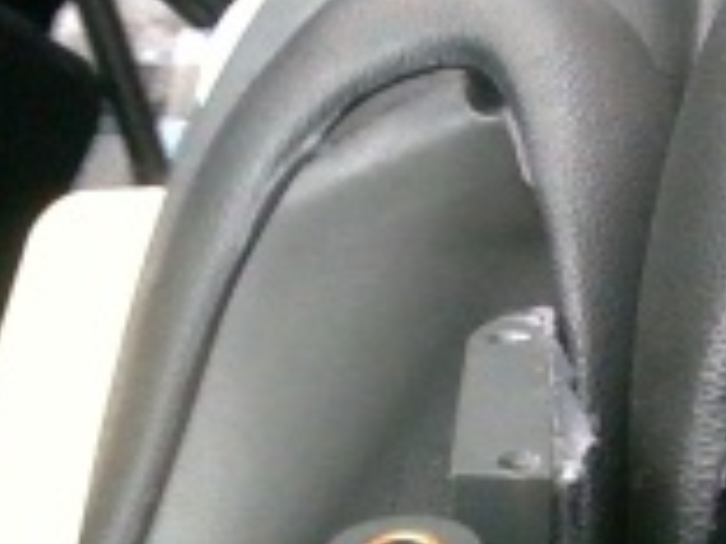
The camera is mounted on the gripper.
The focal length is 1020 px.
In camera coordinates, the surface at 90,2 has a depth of 137.6 centimeters.
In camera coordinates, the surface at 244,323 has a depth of 17.9 centimeters.
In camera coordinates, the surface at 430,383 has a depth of 15.8 centimeters.
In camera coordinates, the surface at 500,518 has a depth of 8.1 centimeters.
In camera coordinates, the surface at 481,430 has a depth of 8.7 centimeters.
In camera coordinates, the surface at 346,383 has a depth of 16.7 centimeters.
